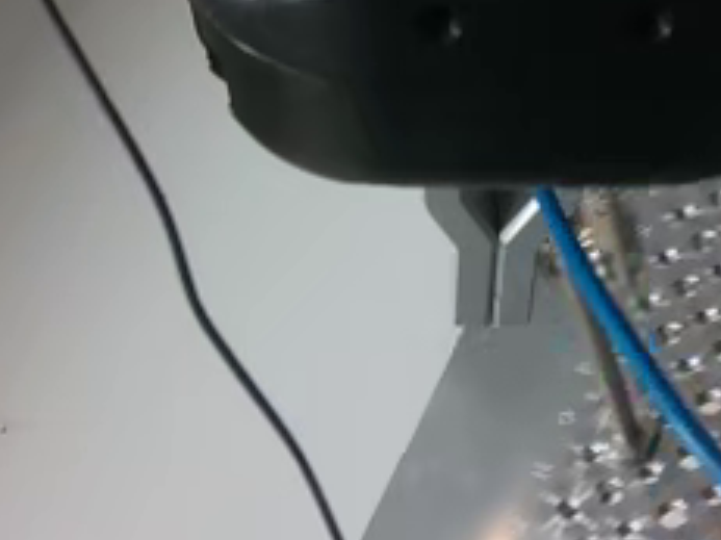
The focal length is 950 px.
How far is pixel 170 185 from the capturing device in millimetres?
1494

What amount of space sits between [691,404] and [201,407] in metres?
0.991

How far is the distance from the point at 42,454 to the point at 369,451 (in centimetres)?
45.4

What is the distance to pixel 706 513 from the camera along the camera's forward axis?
28.5cm

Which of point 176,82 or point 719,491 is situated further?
point 176,82

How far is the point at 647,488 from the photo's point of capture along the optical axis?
0.295 m

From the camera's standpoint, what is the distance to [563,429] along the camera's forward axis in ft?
1.037

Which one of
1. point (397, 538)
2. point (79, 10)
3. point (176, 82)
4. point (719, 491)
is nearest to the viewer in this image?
point (719, 491)

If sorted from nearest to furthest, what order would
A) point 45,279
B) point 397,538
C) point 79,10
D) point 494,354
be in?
point 397,538, point 494,354, point 45,279, point 79,10

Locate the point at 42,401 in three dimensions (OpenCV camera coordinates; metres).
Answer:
(-0.433, 0.179, 1.333)

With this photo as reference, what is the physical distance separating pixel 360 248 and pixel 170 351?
0.292 m

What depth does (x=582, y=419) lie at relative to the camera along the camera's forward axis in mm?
316

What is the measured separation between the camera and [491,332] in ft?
1.137

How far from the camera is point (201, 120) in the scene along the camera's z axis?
5.118 feet

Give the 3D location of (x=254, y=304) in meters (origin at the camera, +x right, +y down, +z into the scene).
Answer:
(-0.145, 0.047, 1.309)

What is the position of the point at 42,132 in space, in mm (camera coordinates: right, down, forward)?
(-545, -236, 1671)

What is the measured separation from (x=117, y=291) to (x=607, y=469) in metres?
1.180

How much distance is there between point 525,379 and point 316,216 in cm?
105.0

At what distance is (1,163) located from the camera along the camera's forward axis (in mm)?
1659

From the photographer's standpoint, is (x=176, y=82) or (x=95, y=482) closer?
(x=95, y=482)

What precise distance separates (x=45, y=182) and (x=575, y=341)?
1406mm

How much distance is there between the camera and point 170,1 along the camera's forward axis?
177.1cm
